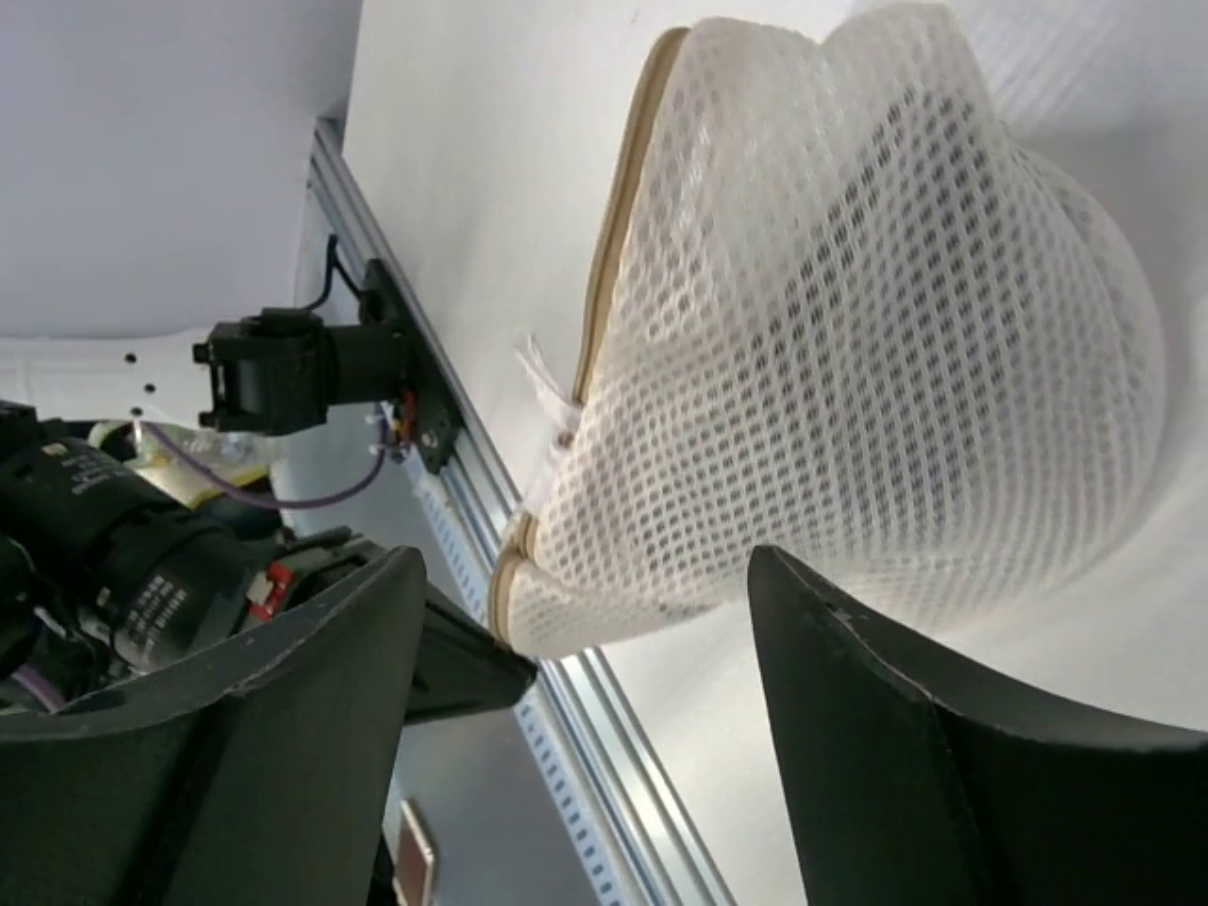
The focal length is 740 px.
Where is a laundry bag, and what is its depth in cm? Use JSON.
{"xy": [869, 321], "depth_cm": 16.2}
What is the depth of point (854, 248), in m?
0.155
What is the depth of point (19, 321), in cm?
74.7
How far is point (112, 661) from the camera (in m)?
0.262
